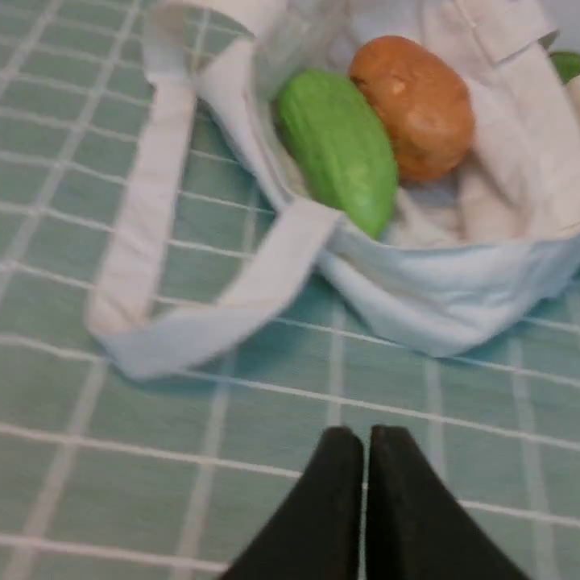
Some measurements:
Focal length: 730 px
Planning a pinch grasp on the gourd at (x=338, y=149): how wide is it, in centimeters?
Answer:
approximately 4.7 cm
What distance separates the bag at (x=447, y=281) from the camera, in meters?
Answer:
approximately 0.316 m
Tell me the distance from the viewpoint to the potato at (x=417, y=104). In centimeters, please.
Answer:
approximately 38.0 cm
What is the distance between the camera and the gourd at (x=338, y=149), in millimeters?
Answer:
approximately 351 mm
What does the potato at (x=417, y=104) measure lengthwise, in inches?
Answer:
approximately 3.4 in
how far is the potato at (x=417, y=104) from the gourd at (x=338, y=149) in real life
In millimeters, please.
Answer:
approximately 58 mm
